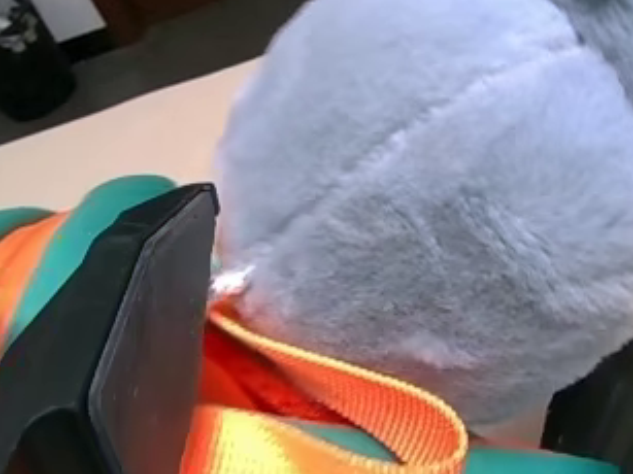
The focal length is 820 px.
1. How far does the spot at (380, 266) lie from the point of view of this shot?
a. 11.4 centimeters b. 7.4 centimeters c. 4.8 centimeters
a.
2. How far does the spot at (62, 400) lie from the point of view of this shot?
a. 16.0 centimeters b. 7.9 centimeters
b.
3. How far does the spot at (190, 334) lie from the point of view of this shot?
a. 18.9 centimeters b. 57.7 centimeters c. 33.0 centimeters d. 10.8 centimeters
d.
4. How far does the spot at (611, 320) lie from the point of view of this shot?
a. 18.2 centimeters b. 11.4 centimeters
b.
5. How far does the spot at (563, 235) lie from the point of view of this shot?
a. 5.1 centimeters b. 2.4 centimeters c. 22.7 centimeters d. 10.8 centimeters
d.
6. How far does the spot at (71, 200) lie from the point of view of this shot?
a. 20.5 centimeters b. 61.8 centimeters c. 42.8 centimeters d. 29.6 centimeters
b.
